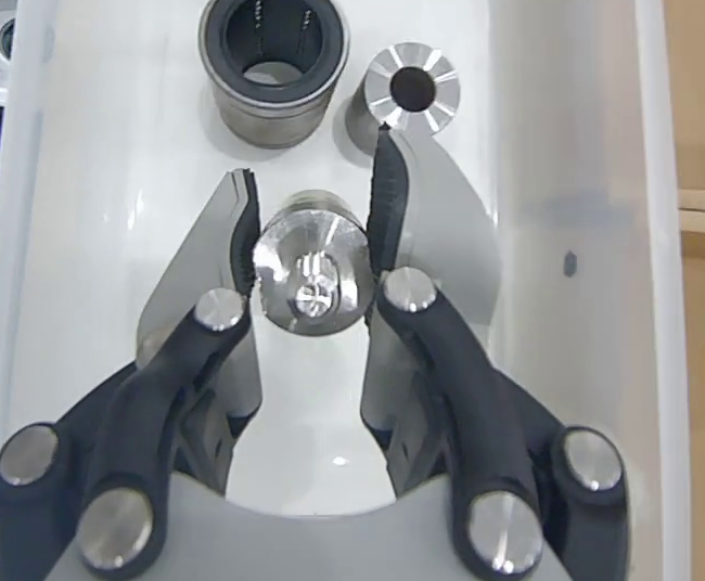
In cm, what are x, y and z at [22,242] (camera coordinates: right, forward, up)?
(-8.9, 13.6, 1.2)

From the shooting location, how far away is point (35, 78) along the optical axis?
13.1 cm

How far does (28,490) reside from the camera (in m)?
0.07

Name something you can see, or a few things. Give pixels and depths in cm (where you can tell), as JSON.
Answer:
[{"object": "black-lined bearing sleeve", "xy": [269, 54], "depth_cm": 21.5}, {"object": "upright steel cylinder", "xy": [307, 285]}, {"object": "slotted collet", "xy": [408, 88], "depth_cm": 19.4}]

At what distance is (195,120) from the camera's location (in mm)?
227

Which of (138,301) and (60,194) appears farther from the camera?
(138,301)

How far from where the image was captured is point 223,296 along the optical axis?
0.09 metres

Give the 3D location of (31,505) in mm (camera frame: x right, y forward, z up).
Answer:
(-42, 72, -28)

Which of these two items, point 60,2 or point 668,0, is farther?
point 668,0

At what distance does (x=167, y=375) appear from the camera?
0.08 meters

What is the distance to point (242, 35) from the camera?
0.598 feet

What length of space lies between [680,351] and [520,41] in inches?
6.03

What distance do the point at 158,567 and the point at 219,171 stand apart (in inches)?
7.59

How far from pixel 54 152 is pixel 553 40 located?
19.4 centimetres

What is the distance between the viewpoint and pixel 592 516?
73 mm

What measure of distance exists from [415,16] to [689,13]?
0.511ft

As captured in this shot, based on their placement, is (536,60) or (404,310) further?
(536,60)

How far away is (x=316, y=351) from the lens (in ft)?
0.80
